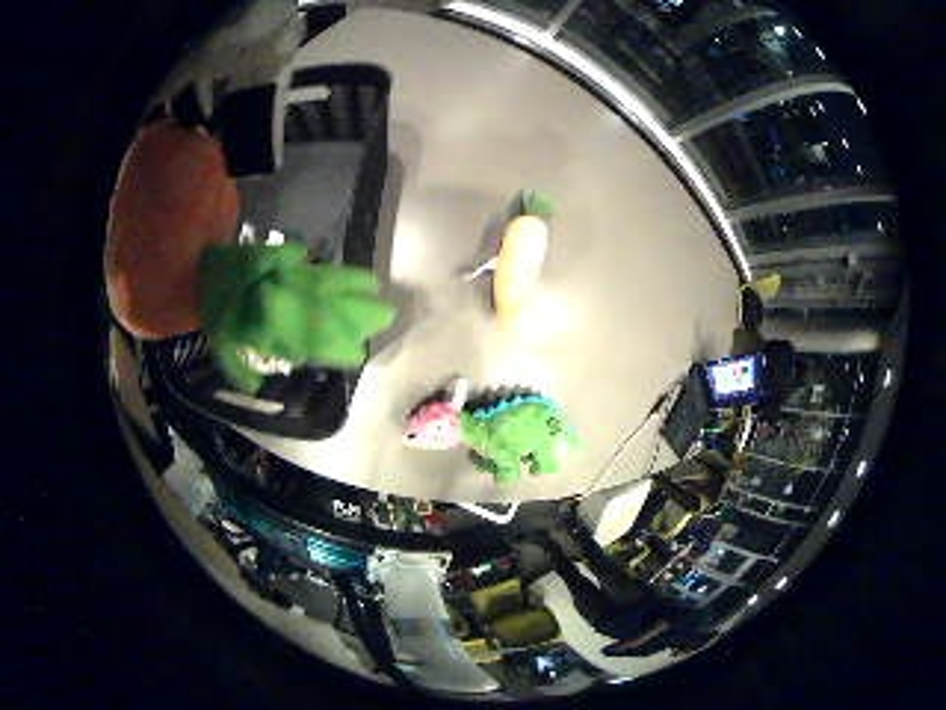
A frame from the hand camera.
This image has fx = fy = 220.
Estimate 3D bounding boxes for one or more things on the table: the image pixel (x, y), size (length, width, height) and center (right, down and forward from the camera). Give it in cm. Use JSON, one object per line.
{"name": "green dinosaur plush toy", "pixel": [515, 433], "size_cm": [25.9, 14.7, 7.2], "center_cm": [4.4, 11.3, 32.7]}
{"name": "yellow carrot plush toy", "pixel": [524, 247], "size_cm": [20.3, 7.3, 5.8], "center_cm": [6.2, -14.6, 27.3]}

